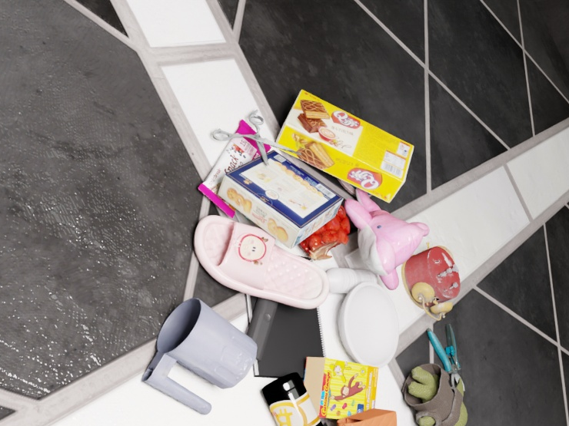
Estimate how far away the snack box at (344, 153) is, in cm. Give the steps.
Edges: (286, 116), (406, 177)
Real size across the line of sight ≈ 24.0 cm
Size in pixels = √((406 - 286)² + (177 - 116)²) = 135 px
Focal length ≈ 710 px
Distance = focal length × real size / size in pixels = 710 × 24.0 / 135 = 126.2 cm
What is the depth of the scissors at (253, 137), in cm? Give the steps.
Edges: (211, 134), (299, 154)
Real size across the line of sight ≈ 14.5 cm
Size in pixels = √((299 - 211)² + (154 - 134)²) = 90 px
Distance = focal length × real size / size in pixels = 710 × 14.5 / 90 = 114.4 cm
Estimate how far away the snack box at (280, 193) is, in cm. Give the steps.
Edges: (238, 167), (320, 228)
Real size across the line of sight ≈ 15.7 cm
Size in pixels = √((320 - 238)² + (228 - 167)²) = 102 px
Distance = focal length × real size / size in pixels = 710 × 15.7 / 102 = 109.3 cm
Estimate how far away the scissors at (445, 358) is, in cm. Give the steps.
Edges: (445, 328), (464, 391)
Real size across the line of sight ≈ 13.1 cm
Size in pixels = √((464 - 445)² + (391 - 328)²) = 66 px
Distance = focal length × real size / size in pixels = 710 × 13.1 / 66 = 140.9 cm
